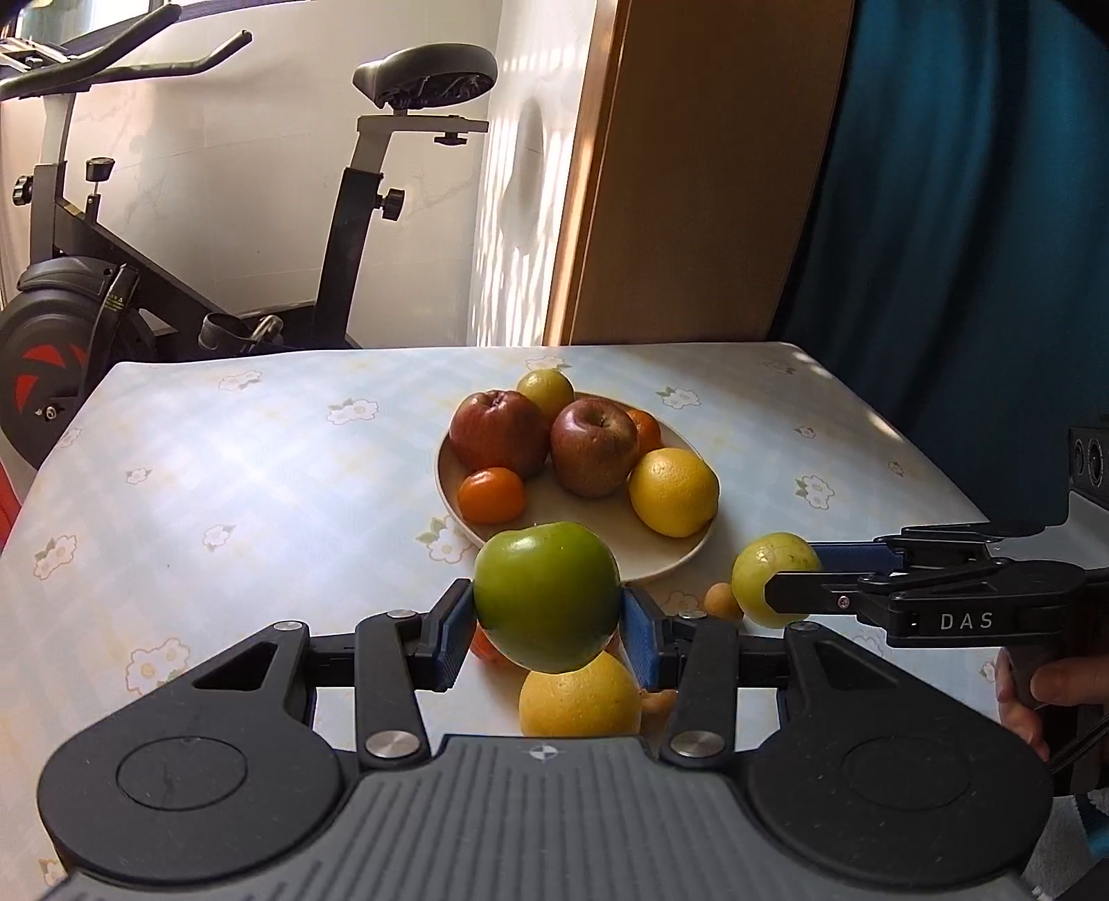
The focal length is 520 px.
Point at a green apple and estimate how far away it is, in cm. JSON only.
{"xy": [545, 583], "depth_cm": 13.1}
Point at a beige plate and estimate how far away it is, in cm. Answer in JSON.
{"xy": [644, 555], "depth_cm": 32.7}
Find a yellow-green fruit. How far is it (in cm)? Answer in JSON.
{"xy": [780, 552], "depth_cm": 21.9}
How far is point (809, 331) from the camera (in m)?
0.670
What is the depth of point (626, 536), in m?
0.339
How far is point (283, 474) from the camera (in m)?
0.344
